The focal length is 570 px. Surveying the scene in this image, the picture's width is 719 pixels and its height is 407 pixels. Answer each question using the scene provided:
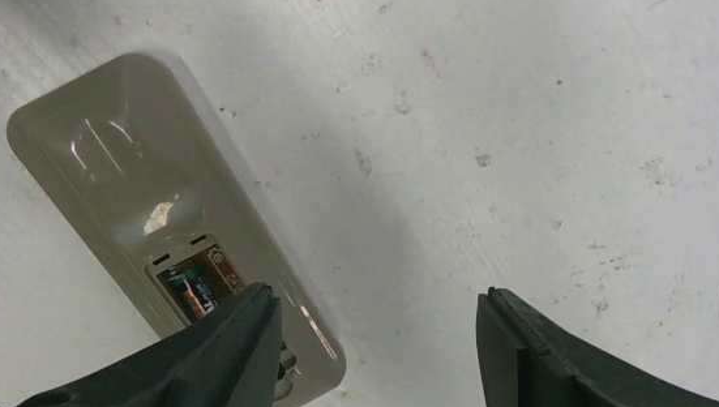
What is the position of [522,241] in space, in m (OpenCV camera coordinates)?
(0.065, 0.015, 0.222)

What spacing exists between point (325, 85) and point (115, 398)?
13.4 cm

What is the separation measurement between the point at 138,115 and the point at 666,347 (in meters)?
0.242

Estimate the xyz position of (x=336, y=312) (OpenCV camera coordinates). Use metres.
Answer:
(-0.009, 0.042, 0.216)

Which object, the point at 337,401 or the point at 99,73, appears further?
the point at 337,401

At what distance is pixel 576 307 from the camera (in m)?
0.237

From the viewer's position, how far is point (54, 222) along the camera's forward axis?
0.615 ft

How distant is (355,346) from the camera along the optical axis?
223 millimetres

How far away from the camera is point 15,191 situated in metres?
0.182

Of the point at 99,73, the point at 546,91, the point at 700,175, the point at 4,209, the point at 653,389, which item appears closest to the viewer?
the point at 653,389

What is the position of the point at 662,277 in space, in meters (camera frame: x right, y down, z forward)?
(0.133, 0.032, 0.241)

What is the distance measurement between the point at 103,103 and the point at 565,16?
152 millimetres

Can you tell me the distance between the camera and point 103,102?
16.3 centimetres

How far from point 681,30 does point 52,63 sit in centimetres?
21.5

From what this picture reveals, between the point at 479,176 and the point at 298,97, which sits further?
the point at 479,176

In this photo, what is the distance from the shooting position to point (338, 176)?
0.200 meters

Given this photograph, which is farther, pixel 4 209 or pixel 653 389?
pixel 4 209

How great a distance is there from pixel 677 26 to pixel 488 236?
0.343 ft

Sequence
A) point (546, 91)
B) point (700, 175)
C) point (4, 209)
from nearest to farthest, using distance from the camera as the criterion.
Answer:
point (4, 209) < point (546, 91) < point (700, 175)

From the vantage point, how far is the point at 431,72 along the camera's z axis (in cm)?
19.4

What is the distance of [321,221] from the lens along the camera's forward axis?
0.204 meters

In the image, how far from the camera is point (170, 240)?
175 mm

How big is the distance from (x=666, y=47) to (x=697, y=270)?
102 mm
